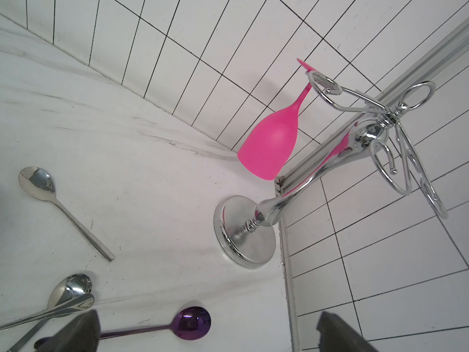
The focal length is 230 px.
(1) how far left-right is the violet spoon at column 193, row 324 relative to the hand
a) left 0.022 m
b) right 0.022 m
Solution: a) left 0.022 m
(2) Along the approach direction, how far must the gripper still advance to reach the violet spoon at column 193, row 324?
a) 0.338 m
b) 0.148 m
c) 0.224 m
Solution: b) 0.148 m
